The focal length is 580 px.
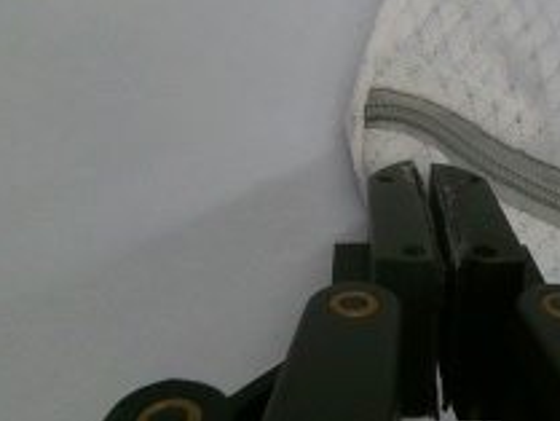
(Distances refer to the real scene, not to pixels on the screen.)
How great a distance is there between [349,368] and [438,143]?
0.072m

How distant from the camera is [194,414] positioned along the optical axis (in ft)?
0.197

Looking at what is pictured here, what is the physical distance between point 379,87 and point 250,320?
0.179 feet

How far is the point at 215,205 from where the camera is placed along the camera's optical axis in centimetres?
11.4

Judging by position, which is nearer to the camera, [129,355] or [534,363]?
[534,363]

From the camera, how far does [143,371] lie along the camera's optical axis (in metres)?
0.103

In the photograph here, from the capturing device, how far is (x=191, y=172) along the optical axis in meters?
0.116

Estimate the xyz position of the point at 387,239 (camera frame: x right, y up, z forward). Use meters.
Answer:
(0.016, -0.004, 0.083)

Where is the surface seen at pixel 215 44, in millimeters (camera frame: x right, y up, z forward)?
(-13, 35, 125)

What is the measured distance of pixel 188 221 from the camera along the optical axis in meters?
0.113

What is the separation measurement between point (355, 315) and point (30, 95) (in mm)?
81

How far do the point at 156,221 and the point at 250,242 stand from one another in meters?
0.018

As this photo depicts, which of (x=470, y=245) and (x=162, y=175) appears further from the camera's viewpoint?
(x=162, y=175)

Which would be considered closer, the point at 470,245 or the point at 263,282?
the point at 470,245

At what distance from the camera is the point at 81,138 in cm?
11.6

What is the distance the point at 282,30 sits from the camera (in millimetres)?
129

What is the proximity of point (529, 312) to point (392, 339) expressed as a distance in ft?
0.057

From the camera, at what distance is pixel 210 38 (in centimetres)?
12.6

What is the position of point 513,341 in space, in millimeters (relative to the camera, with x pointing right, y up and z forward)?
(29, -17, 69)

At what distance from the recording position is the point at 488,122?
0.128 m
